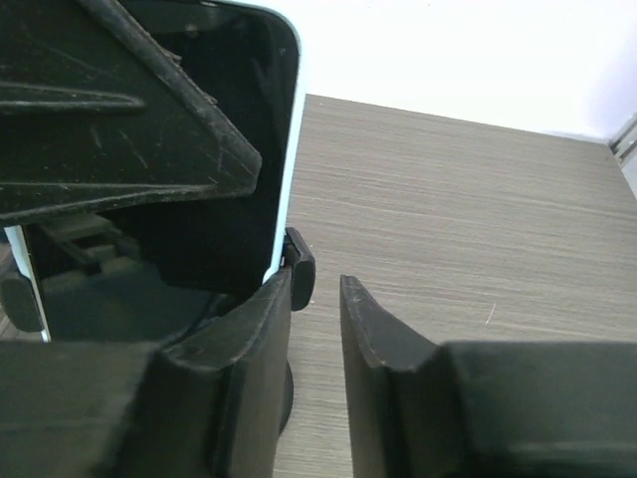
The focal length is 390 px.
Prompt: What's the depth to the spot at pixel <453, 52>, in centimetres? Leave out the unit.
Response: 54.2

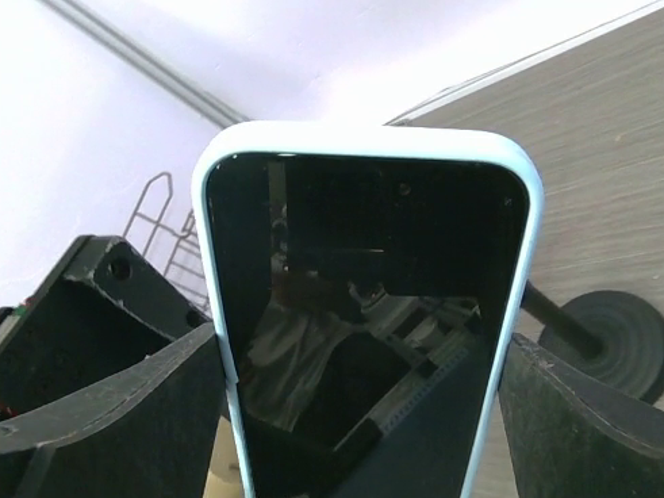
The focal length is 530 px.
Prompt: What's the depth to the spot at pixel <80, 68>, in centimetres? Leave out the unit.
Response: 88.5

